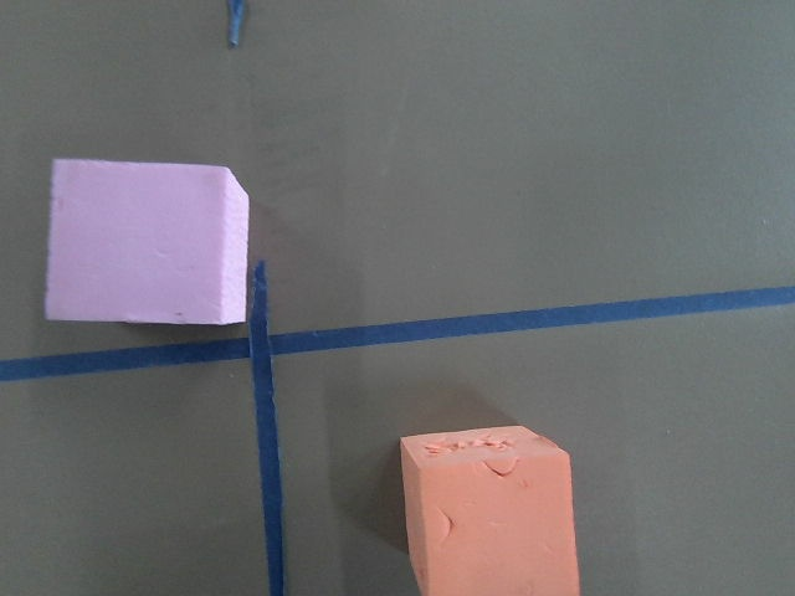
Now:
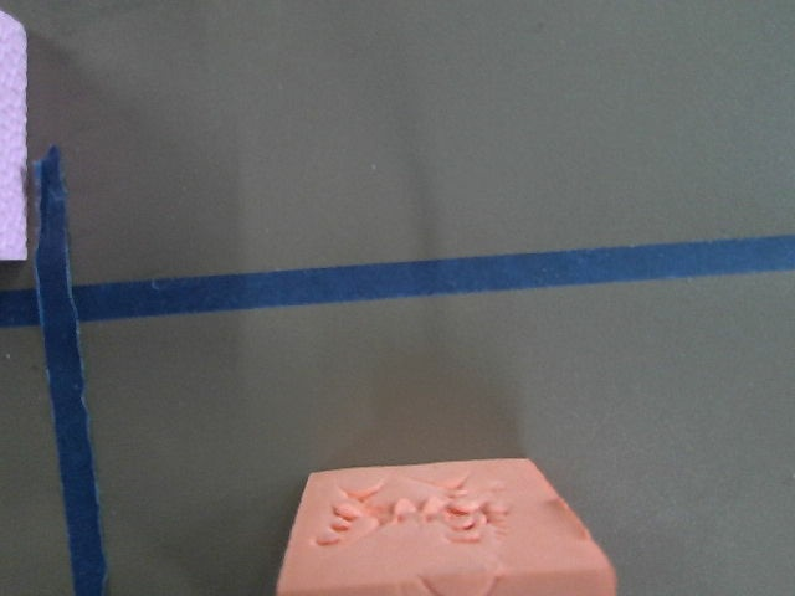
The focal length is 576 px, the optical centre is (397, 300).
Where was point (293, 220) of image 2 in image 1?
[390, 296]
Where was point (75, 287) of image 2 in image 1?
[271, 336]
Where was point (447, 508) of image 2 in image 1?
[485, 443]
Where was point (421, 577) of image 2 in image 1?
[483, 461]
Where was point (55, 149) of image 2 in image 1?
[262, 261]
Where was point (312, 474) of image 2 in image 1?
[402, 438]
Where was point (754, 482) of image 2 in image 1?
[646, 437]
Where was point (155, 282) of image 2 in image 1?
[315, 332]
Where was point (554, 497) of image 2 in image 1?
[537, 436]
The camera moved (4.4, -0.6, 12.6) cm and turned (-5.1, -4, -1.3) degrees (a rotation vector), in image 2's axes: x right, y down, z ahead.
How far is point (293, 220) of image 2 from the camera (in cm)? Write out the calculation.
Same point in image 1: (390, 296)
Lens distortion: small
With the camera's turn undone = (390, 296) rotated by (5.1, 4, 1.3) degrees = (431, 245)
Shift in x = 431 - 293 = 138 px
Pixels from centre = 431 - 397 = 34 px
Depth = (focal length * move right - pixels from centre * move ahead) / shift = (576 * 4.4 - 34 * 12.6) / 138 = (2534.4 - 428.4) / 138 = 2106 / 138 = 15.3 cm
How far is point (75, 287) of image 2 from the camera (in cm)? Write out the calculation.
Same point in image 1: (271, 336)
Lens distortion: small
With the camera's turn undone = (271, 336) rotated by (5.1, 4, 1.3) degrees = (313, 282)
Shift in x = 313 - 75 = 238 px
Pixels from centre = 313 - 397 = -84 px
Depth = (focal length * move right - pixels from centre * move ahead) / shift = (576 * 4.4 - (-84) * 12.6) / 238 = (2534.4 - (-1058.4)) / 238 = 3592.8 / 238 = 15.1 cm
